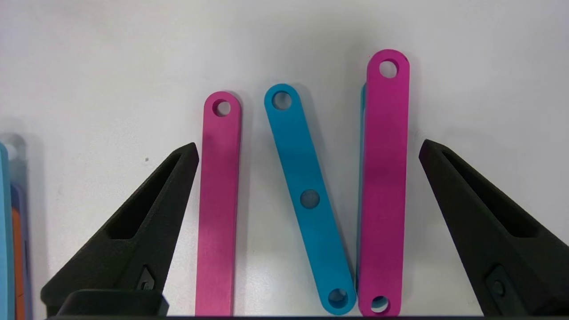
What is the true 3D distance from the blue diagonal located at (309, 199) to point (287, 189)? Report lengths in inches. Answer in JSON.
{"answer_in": 0.5}

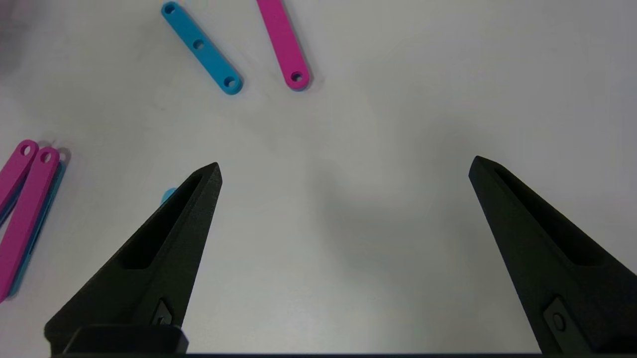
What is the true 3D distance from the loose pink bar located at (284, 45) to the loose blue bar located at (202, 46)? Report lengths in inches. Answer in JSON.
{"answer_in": 3.0}

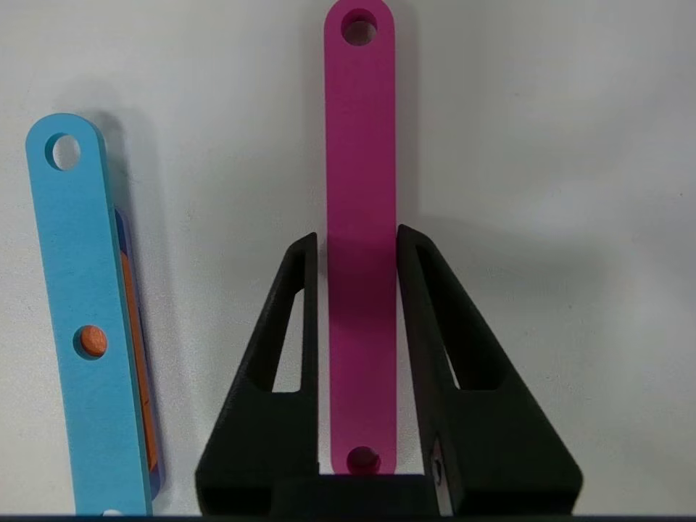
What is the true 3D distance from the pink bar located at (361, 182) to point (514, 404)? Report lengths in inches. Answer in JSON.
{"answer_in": 2.5}

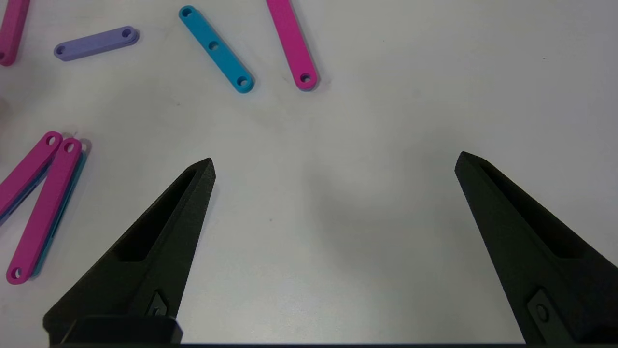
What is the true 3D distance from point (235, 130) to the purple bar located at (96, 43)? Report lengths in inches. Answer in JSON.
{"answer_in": 7.0}

